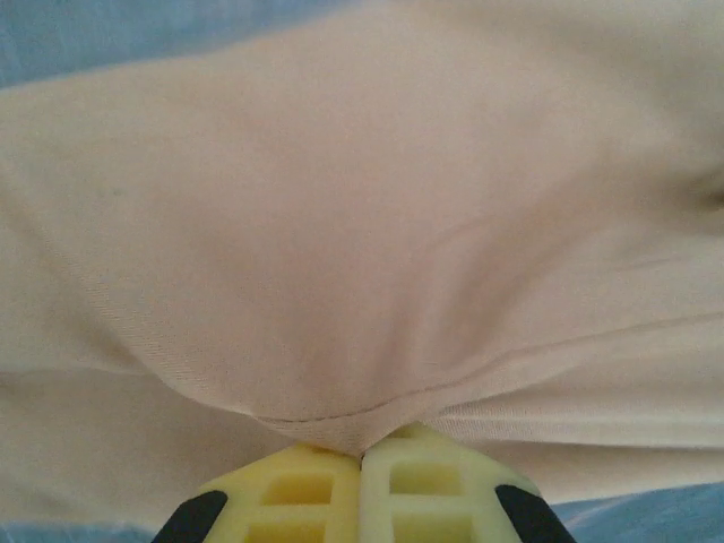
1. What depth would a depth sensor at the camera report for the point at (112, 172)? Measure in millimetres.
183 mm
2. Is the point at (378, 157) less than 300 mm from the camera? (Y/N)
Y
3. What's the distance to the point at (396, 205) from the camera position? Measure in millimetres.
189 mm
4. How far is the point at (189, 197) from where the picture was taken? Measure in millimetres.
184 mm
5. Are the camera and the point at (197, 196) separated by more than 100 mm? (Y/N)
Y
6. Are the camera and the point at (51, 102) more than 90 mm apart? (Y/N)
Y
7. How far does the point at (396, 205) sit from the point at (442, 251)? Measure in millimetres.
28 mm
8. Camera-to-point at (442, 251) range? Measure in millimetres.
191 mm
